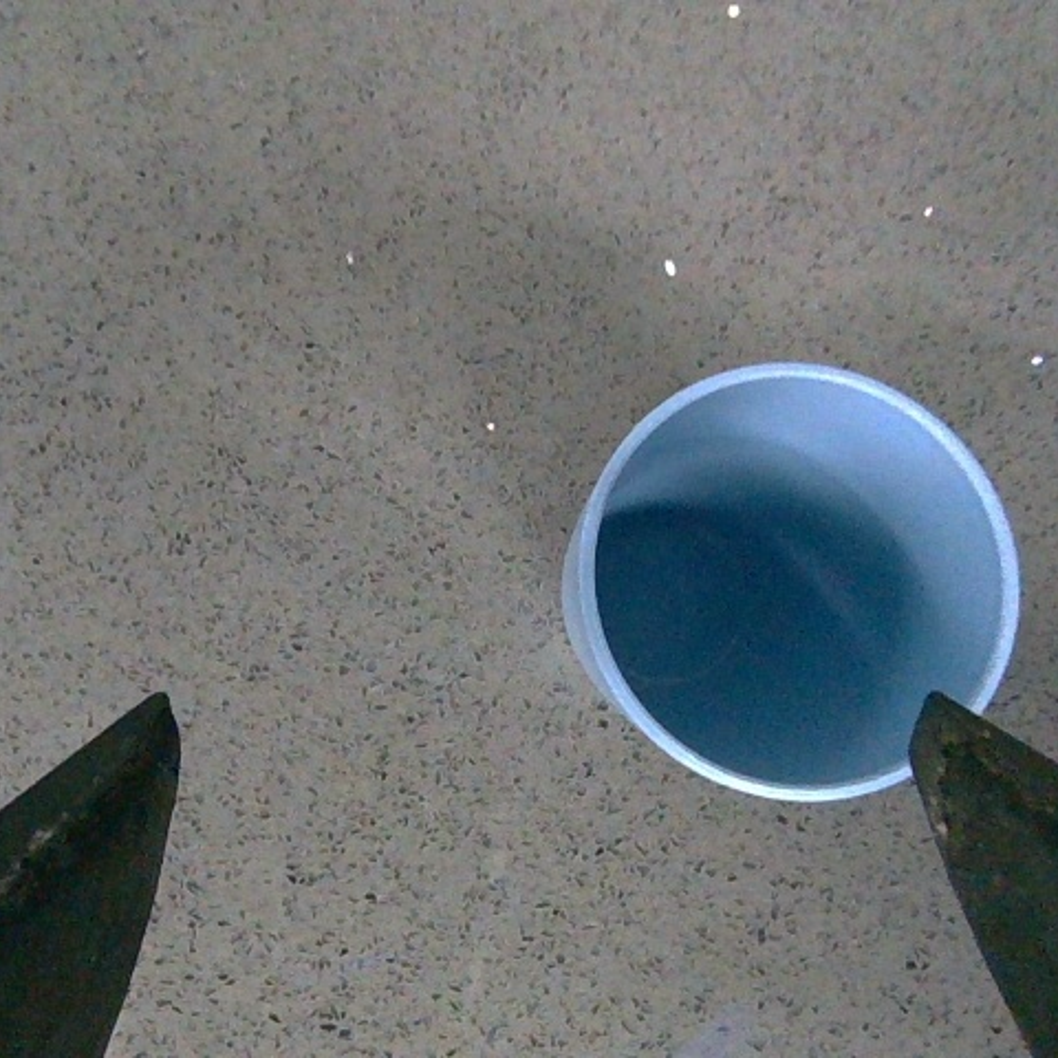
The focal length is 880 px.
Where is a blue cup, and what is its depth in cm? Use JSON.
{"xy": [790, 567], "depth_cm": 23.9}
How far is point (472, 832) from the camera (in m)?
0.243
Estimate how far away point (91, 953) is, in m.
0.080
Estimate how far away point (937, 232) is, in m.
0.277
